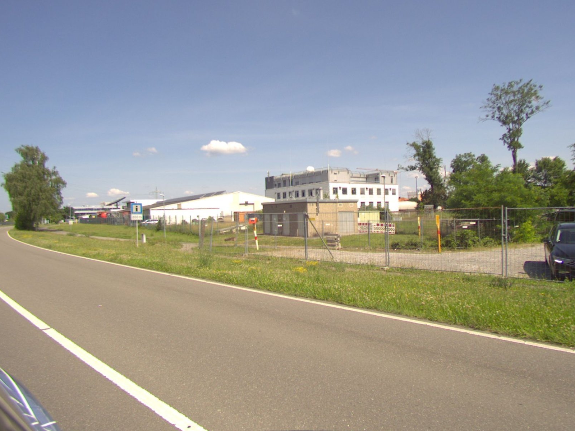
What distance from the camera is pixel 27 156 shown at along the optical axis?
67.3m

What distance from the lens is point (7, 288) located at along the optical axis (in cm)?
853

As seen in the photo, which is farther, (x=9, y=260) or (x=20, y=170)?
(x=20, y=170)

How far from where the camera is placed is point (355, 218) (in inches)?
1388

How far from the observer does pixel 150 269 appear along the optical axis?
11185 millimetres

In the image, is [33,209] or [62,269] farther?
[33,209]

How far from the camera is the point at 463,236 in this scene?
2245 cm

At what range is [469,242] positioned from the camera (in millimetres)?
21970

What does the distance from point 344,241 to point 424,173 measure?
5523 cm

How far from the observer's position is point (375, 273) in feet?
31.8

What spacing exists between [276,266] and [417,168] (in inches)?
2873

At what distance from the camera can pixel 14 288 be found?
853 centimetres

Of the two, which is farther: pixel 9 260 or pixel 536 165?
pixel 536 165

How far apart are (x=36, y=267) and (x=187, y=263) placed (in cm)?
560

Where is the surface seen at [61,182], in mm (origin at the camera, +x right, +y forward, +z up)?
(-42641, 70118, 6062)

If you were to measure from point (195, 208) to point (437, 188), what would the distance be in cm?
5204

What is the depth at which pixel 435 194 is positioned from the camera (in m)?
77.3

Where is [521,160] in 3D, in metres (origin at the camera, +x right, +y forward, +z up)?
(42.50, 63.09, 9.72)

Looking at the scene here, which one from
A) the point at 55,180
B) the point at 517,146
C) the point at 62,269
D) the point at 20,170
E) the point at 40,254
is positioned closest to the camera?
the point at 62,269

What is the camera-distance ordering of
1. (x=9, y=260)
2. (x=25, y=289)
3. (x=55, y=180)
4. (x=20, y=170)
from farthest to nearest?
1. (x=55, y=180)
2. (x=20, y=170)
3. (x=9, y=260)
4. (x=25, y=289)

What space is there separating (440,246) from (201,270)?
58.2 ft

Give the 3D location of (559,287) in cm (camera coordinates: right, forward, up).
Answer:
(554, 705, -142)

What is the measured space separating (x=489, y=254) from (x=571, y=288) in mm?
9008
